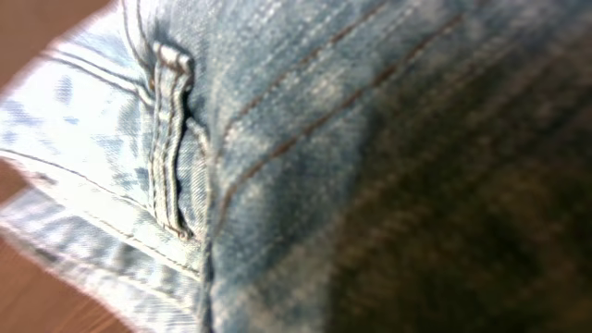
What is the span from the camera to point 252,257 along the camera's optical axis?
0.064 metres

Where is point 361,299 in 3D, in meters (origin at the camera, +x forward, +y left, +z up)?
(0.055, -0.012, -0.025)

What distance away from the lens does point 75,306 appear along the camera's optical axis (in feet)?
0.653

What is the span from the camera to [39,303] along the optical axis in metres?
0.222

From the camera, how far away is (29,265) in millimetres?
245

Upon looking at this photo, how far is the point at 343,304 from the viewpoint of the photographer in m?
0.056

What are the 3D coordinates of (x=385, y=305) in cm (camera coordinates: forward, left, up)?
(5.3, -1.6, -2.5)

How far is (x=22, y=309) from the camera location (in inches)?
9.09

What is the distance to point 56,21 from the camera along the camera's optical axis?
0.639 feet

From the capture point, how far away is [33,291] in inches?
9.04

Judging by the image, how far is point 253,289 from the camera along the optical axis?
0.203 feet
